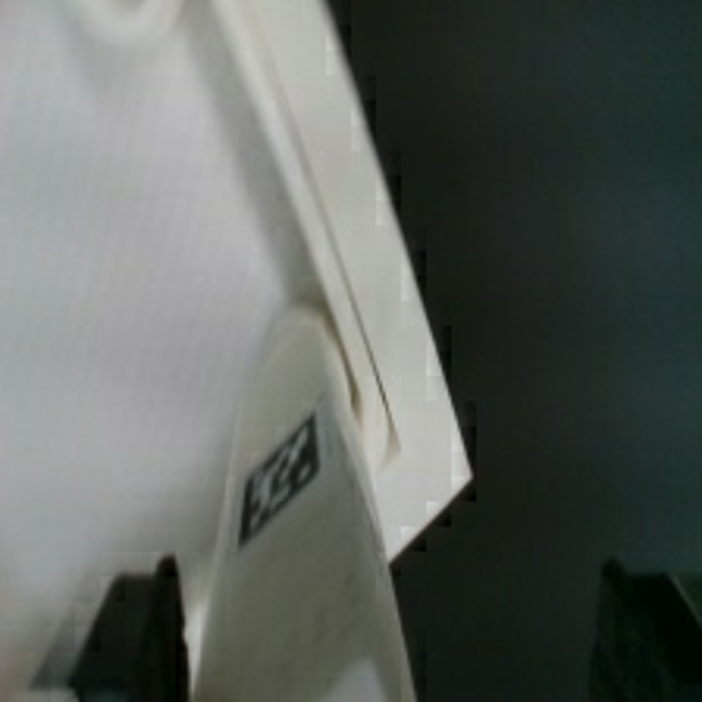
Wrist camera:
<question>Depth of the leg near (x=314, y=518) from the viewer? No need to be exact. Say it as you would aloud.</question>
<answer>ten centimetres</answer>
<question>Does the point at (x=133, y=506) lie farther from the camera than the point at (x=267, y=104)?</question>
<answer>yes</answer>
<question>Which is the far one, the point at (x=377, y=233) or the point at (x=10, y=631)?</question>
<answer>the point at (x=10, y=631)</answer>
